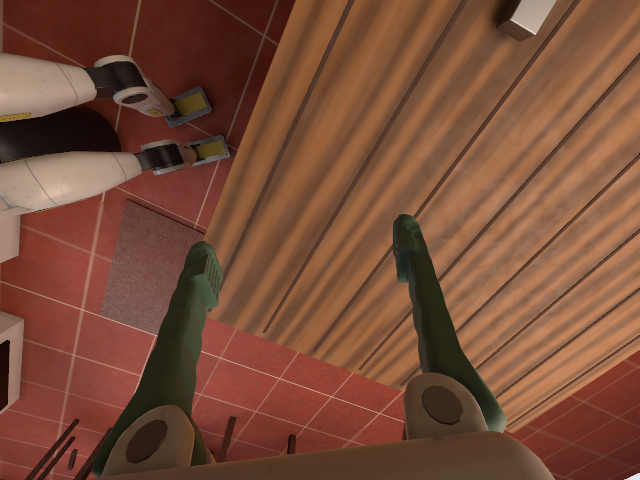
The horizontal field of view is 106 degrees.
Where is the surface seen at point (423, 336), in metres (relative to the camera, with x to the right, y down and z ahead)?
(0.037, 0.035, 0.087)

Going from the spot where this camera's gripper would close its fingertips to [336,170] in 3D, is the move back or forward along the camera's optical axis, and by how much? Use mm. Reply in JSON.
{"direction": "forward", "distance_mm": 262}

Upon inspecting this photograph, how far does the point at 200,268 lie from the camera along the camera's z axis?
0.142 meters

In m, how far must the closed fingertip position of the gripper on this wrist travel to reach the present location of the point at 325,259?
0.341

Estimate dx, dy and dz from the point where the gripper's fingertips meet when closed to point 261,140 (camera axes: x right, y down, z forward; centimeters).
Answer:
(-9.0, -17.6, 24.0)

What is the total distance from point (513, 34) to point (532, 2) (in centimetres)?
3.5

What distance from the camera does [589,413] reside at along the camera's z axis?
84.10 inches

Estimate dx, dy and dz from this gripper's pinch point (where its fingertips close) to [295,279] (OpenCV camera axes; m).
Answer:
(-0.043, 0.082, 0.357)

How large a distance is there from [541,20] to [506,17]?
0.044 meters

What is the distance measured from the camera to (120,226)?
1348 mm

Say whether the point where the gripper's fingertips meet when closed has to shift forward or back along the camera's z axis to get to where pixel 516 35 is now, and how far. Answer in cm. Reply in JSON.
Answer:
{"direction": "forward", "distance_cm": 17.5}

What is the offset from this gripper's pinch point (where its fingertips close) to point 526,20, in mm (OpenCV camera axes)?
(291, -303, 153)

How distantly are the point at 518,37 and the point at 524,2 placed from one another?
0.138ft

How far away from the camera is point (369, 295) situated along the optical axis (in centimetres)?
55.5

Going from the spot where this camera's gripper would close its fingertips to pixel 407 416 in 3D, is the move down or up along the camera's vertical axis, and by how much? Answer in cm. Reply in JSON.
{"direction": "down", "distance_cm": 3.9}

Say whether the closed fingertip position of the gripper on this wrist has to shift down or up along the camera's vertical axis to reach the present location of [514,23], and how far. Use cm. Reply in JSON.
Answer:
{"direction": "up", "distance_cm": 30.1}

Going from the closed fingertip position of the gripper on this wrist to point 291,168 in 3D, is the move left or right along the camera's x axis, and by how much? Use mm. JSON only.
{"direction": "left", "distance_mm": 41}

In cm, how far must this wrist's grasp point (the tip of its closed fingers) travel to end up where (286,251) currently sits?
33.6

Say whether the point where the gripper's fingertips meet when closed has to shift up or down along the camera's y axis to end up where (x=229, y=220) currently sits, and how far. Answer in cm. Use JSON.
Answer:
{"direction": "up", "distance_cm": 4.4}

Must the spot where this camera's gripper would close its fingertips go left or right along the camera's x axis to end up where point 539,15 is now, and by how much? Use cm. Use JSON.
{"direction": "right", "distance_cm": 30.7}
